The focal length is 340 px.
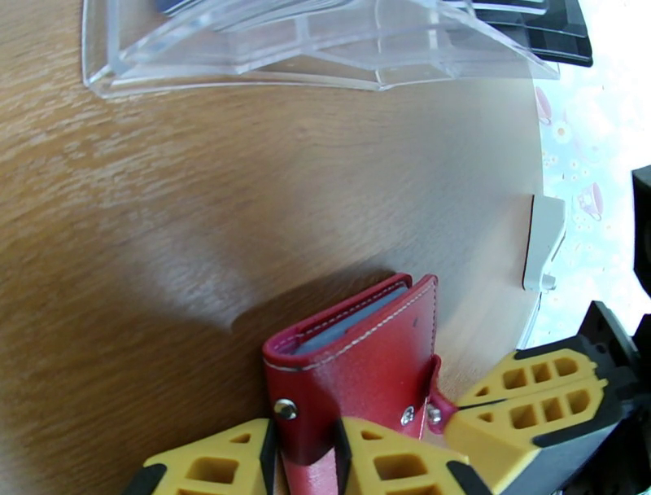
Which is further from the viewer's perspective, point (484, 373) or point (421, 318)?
point (484, 373)

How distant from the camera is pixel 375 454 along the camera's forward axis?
67mm

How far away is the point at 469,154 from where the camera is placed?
0.169m

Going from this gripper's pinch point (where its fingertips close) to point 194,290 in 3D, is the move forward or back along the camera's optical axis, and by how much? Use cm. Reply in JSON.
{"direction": "back", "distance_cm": 1.9}

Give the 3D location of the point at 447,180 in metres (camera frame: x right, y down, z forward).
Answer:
(0.065, -0.036, 0.151)

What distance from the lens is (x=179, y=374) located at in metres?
0.071

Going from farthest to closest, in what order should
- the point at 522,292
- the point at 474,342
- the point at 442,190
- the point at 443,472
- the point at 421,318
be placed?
the point at 522,292 → the point at 474,342 → the point at 442,190 → the point at 421,318 → the point at 443,472

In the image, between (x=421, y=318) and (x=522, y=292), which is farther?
(x=522, y=292)

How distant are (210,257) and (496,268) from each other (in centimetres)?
23.8

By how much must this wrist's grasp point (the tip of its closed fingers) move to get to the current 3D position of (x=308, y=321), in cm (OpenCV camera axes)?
(-0.3, -3.1, 0.2)

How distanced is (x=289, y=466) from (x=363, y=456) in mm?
31

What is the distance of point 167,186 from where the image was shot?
6.4cm

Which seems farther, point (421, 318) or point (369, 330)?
point (421, 318)

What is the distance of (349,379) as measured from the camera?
3.43 inches

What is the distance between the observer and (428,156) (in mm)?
135

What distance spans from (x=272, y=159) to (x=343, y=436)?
0.231 ft

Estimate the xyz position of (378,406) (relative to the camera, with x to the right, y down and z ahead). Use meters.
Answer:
(0.022, 0.048, 0.102)

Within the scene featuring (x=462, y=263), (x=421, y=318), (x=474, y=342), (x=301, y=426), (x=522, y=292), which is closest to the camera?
(x=301, y=426)

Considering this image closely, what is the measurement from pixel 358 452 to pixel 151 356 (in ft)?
0.166

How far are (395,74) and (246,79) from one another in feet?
0.206

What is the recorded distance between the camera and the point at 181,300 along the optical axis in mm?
69

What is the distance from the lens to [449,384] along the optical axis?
0.661 feet

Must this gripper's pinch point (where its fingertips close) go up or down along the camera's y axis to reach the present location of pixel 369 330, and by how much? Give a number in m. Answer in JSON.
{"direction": "up", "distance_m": 0.028}

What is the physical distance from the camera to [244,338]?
0.082m

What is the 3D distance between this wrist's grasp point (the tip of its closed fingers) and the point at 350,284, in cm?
4.5

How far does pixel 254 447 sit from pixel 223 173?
63 millimetres

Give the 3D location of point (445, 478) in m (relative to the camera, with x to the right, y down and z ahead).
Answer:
(0.028, 0.045, 0.054)
